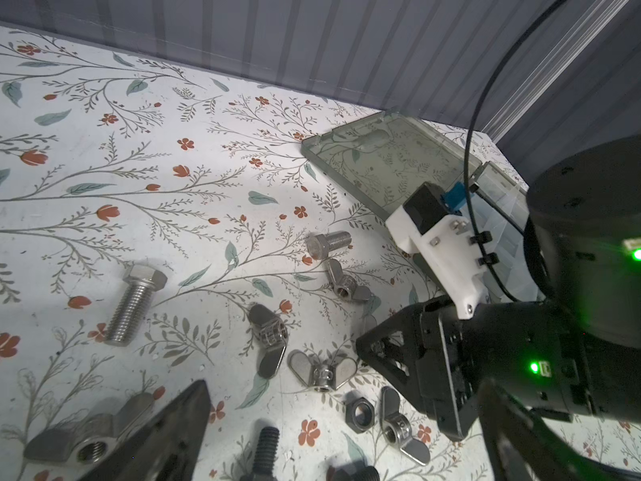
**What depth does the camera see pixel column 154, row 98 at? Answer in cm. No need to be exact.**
33 cm

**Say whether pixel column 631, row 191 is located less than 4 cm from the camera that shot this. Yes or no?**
no

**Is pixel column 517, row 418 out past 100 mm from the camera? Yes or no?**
no

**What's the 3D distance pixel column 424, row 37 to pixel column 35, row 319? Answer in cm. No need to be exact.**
61 cm

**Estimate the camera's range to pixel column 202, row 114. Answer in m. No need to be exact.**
0.35 m

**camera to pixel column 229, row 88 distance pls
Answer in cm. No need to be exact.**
39 cm

